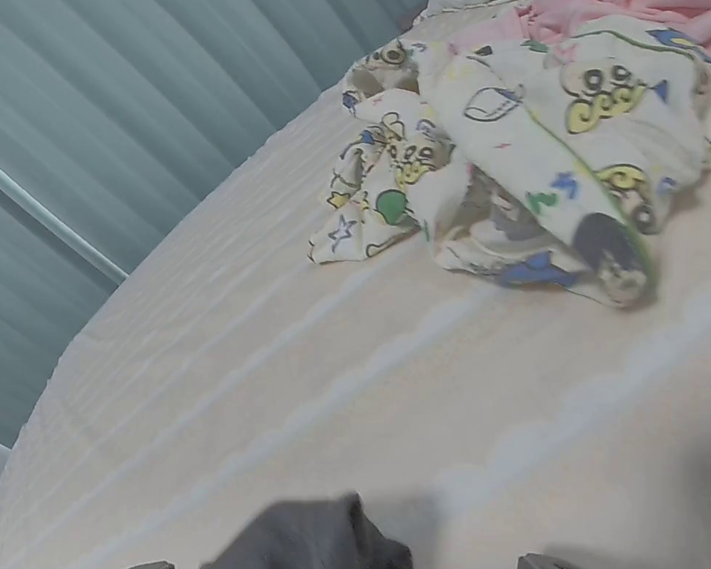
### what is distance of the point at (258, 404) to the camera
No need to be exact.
0.22 meters

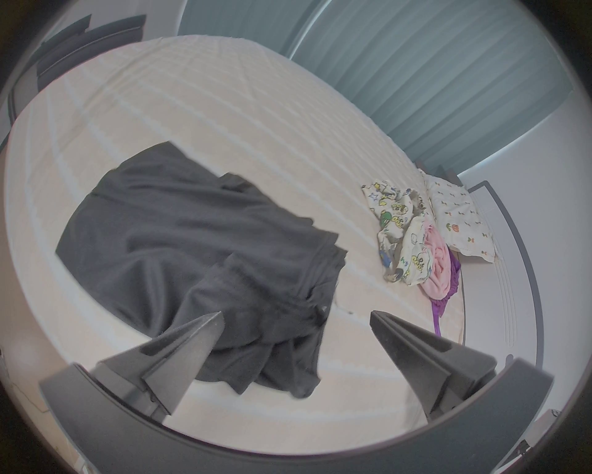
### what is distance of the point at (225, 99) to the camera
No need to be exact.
0.26 meters

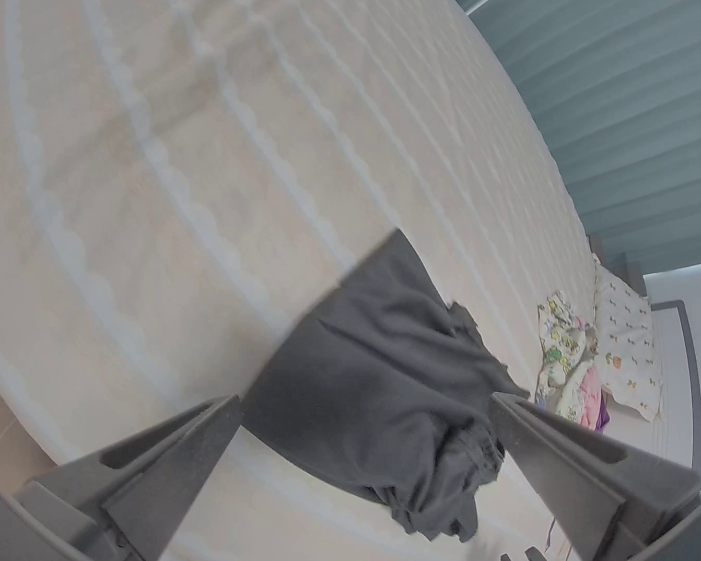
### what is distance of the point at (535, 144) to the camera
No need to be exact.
0.74 meters

